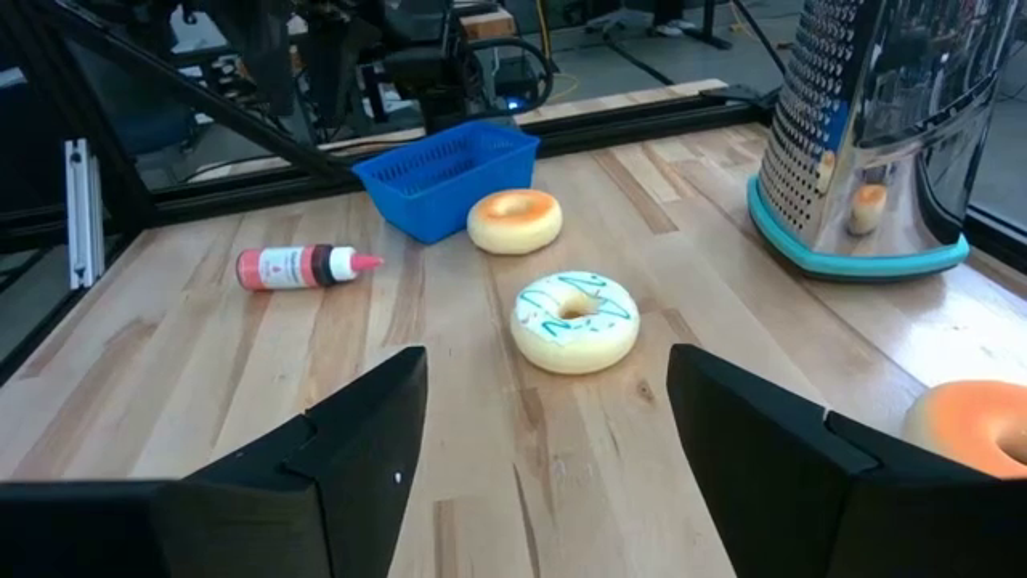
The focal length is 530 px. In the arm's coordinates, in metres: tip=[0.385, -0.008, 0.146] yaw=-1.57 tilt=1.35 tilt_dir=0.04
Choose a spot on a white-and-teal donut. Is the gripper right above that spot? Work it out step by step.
White-and-teal donut: pixel (573, 318)
Going straight down, the gripper lands: below the image
Error right in the image ≈ 0.008 m
Error up in the image ≈ 0.194 m
Image right, in the arm's axes = (cos(yaw), sin(yaw)) = (cos(-1.57), sin(-1.57)) = (0.001, -1.000)
Image up, in the arm's axes = (-sin(yaw), cos(yaw)) = (1.000, 0.001)
Move = error right × image right + error up × image up = 0.008 × (0.001, -1.000) + 0.194 × (1.000, 0.001) = (0.194, -0.008) m
Goal = tip + move = (0.385, -0.008) + (0.194, -0.008) = (0.579, -0.016) m
Length of the move = √(0.194² + (-0.008)²) = 0.194 m
Lined up (within 0.02 m)? 0.194 ≥ 0.02, so no
